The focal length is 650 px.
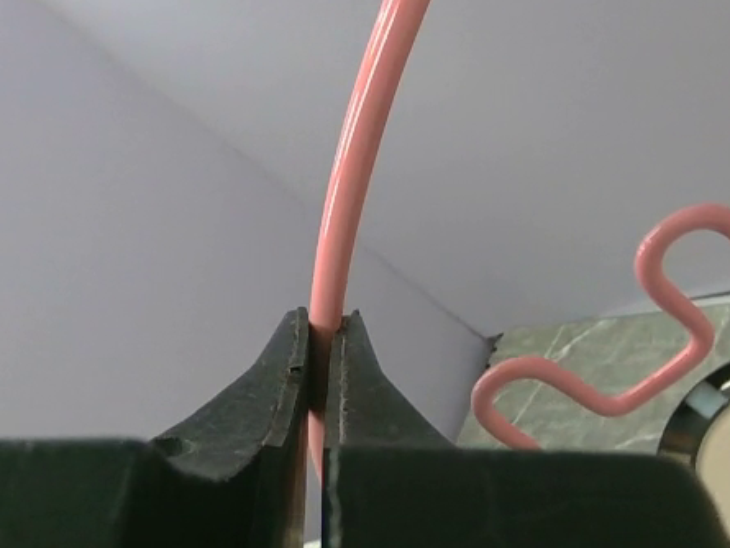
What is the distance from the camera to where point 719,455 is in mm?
592

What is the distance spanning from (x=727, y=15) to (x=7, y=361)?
28.78 inches

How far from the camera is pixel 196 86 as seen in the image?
0.77 m

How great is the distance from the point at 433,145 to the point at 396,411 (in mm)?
631

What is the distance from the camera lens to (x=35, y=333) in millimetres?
695

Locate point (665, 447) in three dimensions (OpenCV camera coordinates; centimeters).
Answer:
(28.6, 16.4, 62.6)

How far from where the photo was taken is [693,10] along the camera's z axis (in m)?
0.46

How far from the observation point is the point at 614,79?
537 millimetres

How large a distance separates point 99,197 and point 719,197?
66.1 cm

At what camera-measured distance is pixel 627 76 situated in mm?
529

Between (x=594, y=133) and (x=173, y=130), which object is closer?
(x=594, y=133)

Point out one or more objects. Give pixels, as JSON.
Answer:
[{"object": "pink hanger", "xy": [332, 269]}]

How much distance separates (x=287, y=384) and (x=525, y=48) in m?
0.52

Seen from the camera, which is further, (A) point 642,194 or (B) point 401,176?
(B) point 401,176

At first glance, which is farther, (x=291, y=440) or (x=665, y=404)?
(x=665, y=404)

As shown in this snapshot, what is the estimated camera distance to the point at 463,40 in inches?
22.26

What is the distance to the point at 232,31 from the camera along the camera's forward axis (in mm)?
667

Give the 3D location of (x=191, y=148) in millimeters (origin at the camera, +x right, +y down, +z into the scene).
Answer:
(-225, -162, 820)
